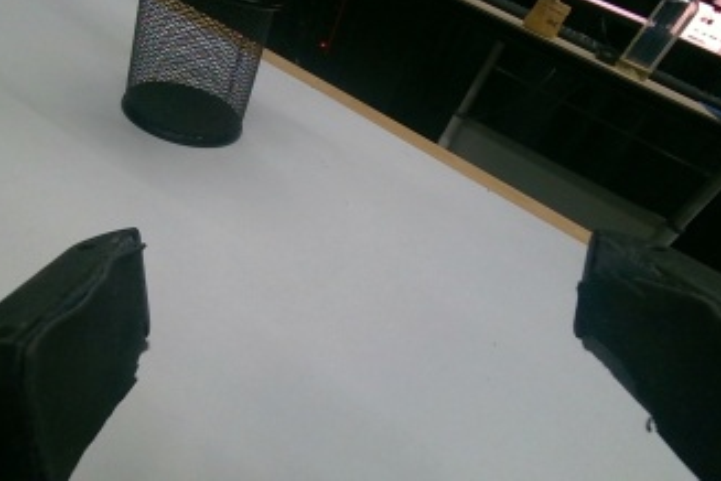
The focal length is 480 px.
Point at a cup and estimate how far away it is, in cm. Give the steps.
Location: (188, 51)
Edges: (134, 32), (256, 69)
Size in the image = √((256 - 134)² + (69 - 32)²) = 127 px
True size ≈ 7.6 cm
Depth = focal length × true size / size in the image = 480 × 7.6 / 127 = 28.7 cm
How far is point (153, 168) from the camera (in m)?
0.277
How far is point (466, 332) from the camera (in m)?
0.258
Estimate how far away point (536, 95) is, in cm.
158.4
